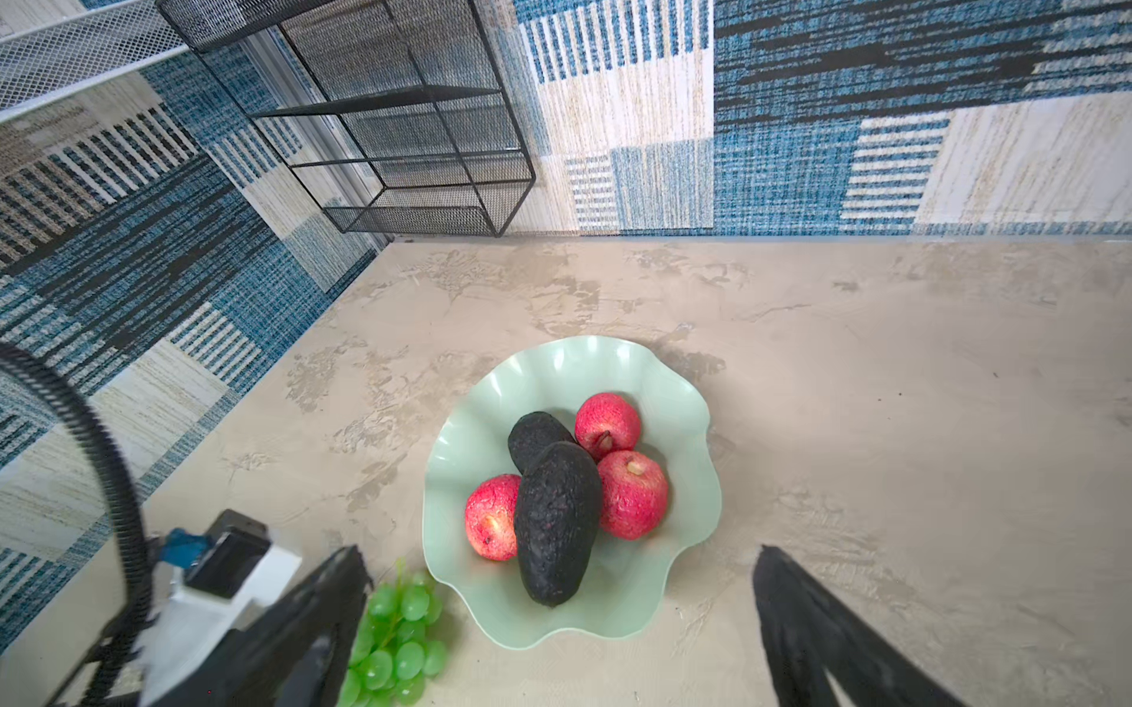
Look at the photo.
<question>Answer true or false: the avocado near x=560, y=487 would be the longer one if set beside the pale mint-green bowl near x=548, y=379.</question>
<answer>false</answer>
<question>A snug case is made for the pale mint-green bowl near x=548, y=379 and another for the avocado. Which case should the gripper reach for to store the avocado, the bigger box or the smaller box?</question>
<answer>the smaller box</answer>
